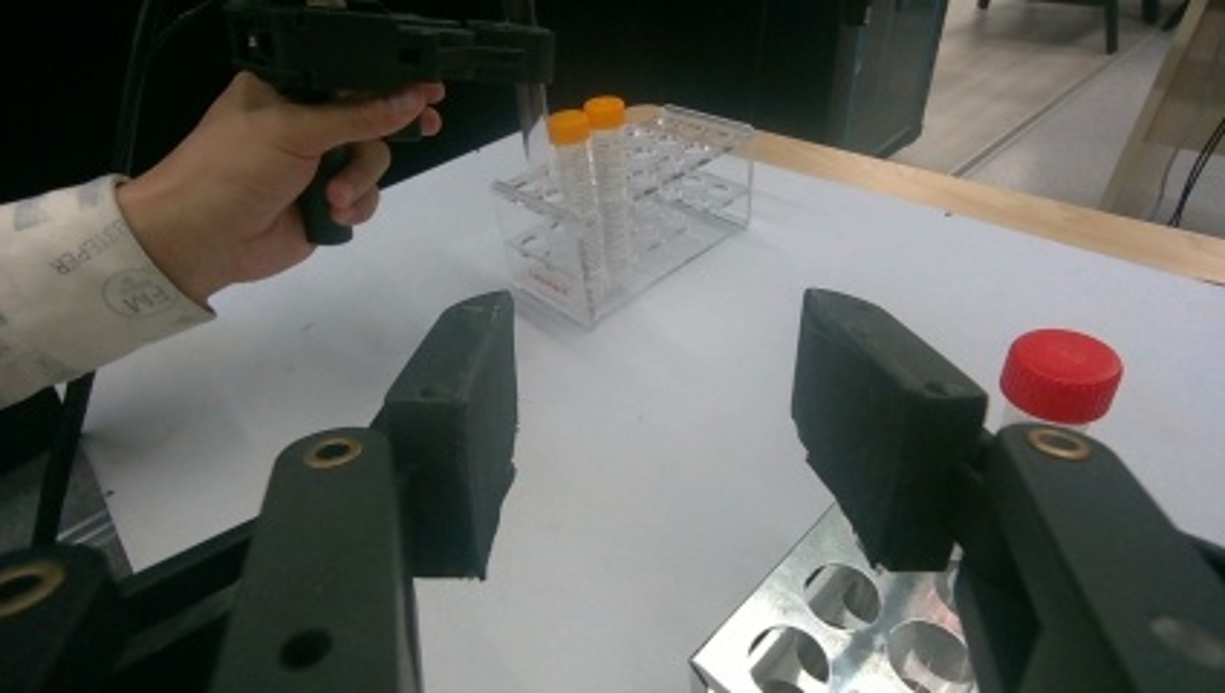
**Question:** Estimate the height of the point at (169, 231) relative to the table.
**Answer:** 11.6 centimetres.

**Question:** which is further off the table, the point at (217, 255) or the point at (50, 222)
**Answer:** The point at (50, 222).

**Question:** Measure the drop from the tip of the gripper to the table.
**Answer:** 15.2 centimetres.

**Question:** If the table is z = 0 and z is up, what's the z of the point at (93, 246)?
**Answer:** 11.9 centimetres.

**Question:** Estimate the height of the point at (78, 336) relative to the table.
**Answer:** 8.5 centimetres.

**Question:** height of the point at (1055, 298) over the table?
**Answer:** 0.0 centimetres.

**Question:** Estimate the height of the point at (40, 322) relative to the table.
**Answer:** 9.6 centimetres.

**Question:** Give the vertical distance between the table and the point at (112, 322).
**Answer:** 8.6 centimetres.

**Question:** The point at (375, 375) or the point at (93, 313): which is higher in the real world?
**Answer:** The point at (93, 313).

